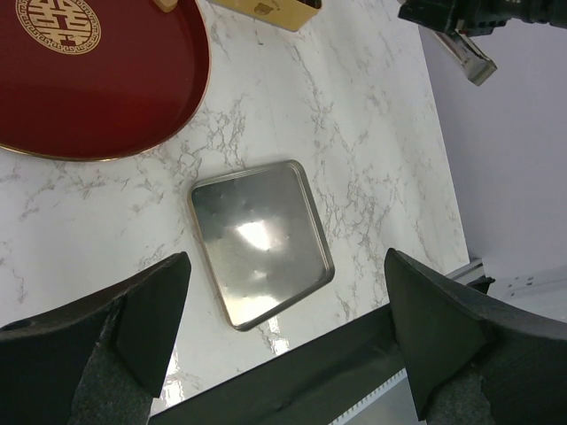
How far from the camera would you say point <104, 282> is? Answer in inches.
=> It's about 13.1 inches away.
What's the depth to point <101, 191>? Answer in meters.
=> 0.342 meters, roughly.
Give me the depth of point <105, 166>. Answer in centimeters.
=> About 34.9 centimeters from the camera.
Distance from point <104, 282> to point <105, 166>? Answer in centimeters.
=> Looks like 11.6 centimeters.
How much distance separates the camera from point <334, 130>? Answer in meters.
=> Estimated at 0.581 meters.
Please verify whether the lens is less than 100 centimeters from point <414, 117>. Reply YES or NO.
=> YES
